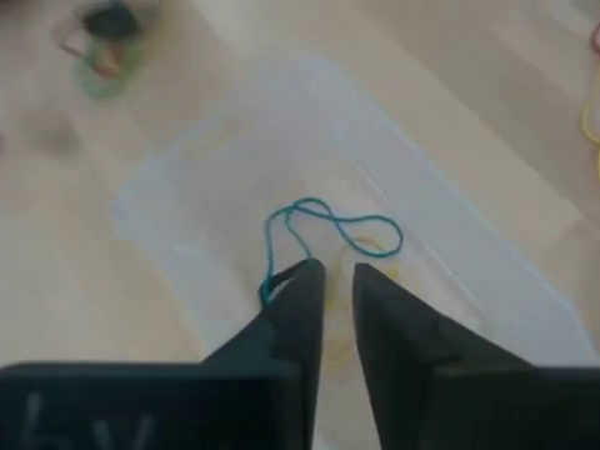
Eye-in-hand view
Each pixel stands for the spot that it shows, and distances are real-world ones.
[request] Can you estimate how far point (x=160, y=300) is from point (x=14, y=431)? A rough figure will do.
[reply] 10 in
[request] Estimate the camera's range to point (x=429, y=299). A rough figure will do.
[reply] 9 in
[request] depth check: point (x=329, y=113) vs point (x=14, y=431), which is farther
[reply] Point (x=329, y=113)
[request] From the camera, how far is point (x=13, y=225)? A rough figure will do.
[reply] 13 in
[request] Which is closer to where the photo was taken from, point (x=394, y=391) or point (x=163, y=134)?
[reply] Point (x=394, y=391)
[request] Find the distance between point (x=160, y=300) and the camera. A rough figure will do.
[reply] 11 in
